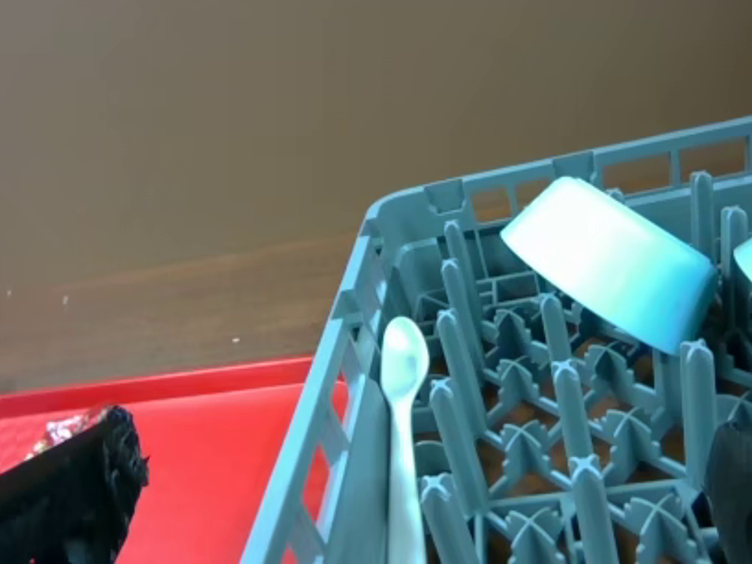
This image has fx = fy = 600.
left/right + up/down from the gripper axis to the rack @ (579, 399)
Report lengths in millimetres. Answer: The gripper should go 67 millimeters right and 105 millimeters down.
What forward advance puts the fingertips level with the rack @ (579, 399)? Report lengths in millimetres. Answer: That'd be 136 millimeters.
